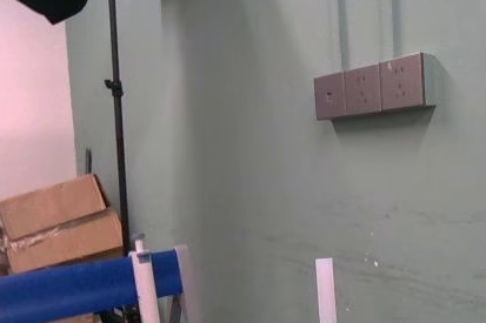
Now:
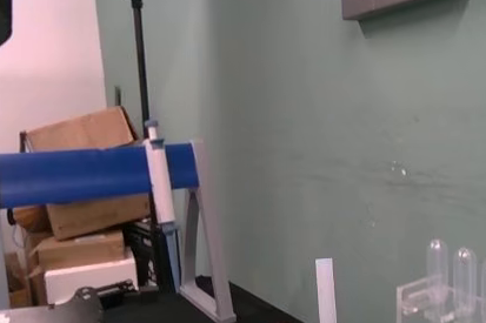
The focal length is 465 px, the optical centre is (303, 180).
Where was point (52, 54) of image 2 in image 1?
[22, 116]
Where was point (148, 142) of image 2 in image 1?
[135, 255]
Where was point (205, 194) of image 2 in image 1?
[188, 300]
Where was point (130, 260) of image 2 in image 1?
out of view
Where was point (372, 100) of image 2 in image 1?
[345, 194]
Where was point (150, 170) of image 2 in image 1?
[136, 284]
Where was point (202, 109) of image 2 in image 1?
[177, 182]
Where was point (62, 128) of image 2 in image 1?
[33, 198]
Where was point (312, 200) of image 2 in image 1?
[288, 282]
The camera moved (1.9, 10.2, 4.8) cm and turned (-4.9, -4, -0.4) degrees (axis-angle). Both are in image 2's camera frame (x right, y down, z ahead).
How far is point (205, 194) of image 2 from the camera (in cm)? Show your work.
Match in image 1: (188, 300)
Lens distortion: small
Without the rotation = (188, 300) rotated by (4.9, 4, 0.4) degrees = (223, 256)
Disparity in y = 256 - 194 = 62 px
Pixels from centre = 256 - 180 = 76 px
Depth = (focal length * move down - pixels from centre * move ahead) / disparity = (465 * 10.2 - 76 * 4.8) / 62 = (4743 - 364.8) / 62 = 4378.2 / 62 = 70.6 cm
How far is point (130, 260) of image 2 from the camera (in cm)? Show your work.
Match in image 1: out of view, so can't triangulate
Depth: about 172.9 cm
